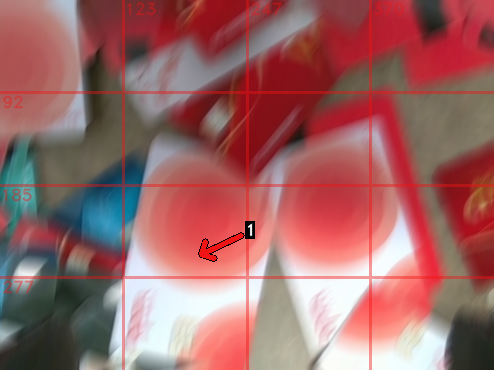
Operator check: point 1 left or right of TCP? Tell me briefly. Left for point 1.
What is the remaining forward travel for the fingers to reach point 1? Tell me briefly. Roughly 63 mm ahead of the tips.
